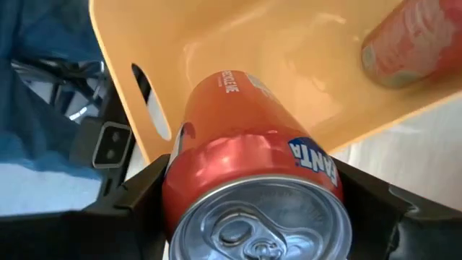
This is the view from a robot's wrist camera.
Sideways distance, fingertips to the orange bin seen at <289, 40>?
right by 51 mm
Am I supposed to move up or down in my camera frame to point at the orange bin seen at <289, 40>?
up
Report the distance the orange bin seen at <289, 40> lies ahead of the fingertips along the gripper's heading.
163 mm
